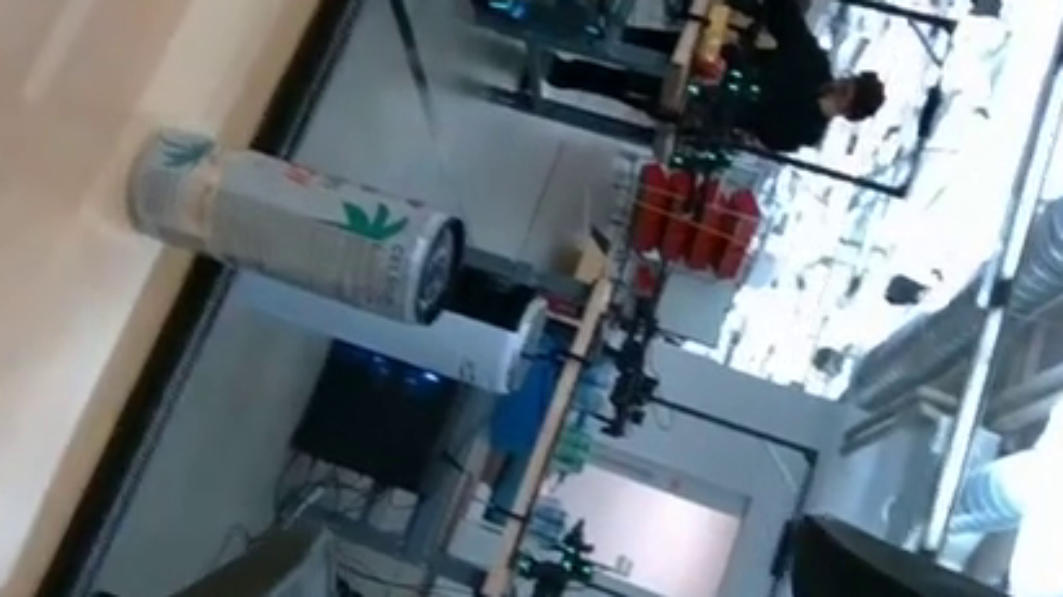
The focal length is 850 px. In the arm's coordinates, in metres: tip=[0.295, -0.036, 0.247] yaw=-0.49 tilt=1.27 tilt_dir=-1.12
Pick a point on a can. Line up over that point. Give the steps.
Can: at (296, 218)
Where the gripper would land: left of the image
Error right in the image: about 0.196 m
Error up in the image: about -0.166 m
Image right, in the arm's axes = (cos(yaw), sin(yaw)) = (cos(-0.49), sin(-0.49)) = (0.882, -0.471)
Image up, in the arm's axes = (-sin(yaw), cos(yaw)) = (0.471, 0.882)
Move = error right * image right + error up * image up = 0.196 * (0.882, -0.471) + (-0.166) * (0.471, 0.882) = (0.095, -0.239) m
Goal = tip + move = (0.295, -0.036) + (0.095, -0.239) = (0.390, -0.275) m
Distance to move = sqrt(0.095^2 + (-0.239)^2) = 0.257 m
Lined up to begin with (within 0.02 m)? 0.257 >= 0.02, so no
